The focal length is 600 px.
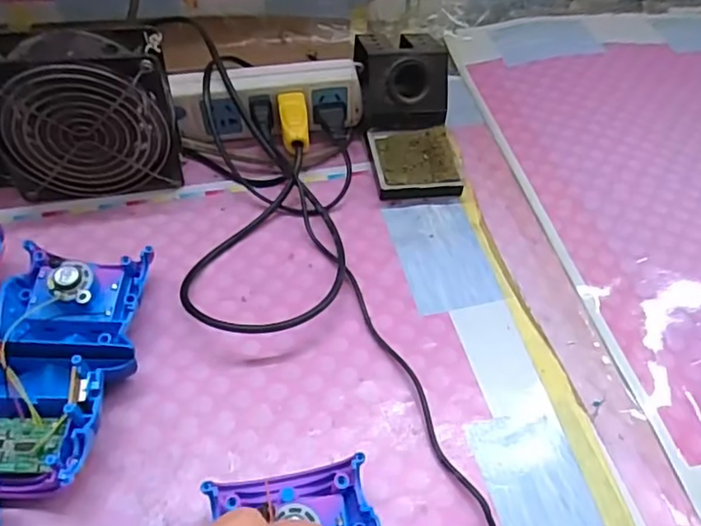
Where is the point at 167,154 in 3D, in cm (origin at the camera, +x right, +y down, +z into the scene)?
(-13.9, -8.3, 46.6)

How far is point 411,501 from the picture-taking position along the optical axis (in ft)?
1.10

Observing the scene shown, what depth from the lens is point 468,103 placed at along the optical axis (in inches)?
22.87

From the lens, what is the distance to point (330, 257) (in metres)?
0.45

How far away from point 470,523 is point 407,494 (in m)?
0.04

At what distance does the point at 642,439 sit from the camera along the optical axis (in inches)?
14.35

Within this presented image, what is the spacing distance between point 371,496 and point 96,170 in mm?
308

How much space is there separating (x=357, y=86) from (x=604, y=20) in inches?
13.08

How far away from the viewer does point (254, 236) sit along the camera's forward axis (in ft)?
1.50

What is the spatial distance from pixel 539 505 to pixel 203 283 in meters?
0.26

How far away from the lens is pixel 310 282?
1.418 ft

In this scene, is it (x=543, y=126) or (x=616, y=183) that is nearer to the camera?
(x=616, y=183)

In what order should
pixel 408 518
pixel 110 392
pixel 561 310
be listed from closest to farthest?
pixel 408 518
pixel 110 392
pixel 561 310

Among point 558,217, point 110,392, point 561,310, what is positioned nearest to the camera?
point 110,392

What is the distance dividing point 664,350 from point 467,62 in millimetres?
354

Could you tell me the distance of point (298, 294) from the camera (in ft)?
1.40

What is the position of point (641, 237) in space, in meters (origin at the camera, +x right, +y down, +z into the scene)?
(0.223, -0.019, 0.455)

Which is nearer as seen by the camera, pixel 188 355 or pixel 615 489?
pixel 615 489

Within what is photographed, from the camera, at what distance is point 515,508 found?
0.33m

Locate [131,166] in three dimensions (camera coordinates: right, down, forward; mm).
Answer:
(-164, -73, 461)

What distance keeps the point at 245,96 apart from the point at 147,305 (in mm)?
191

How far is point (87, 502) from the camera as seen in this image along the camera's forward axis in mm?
331
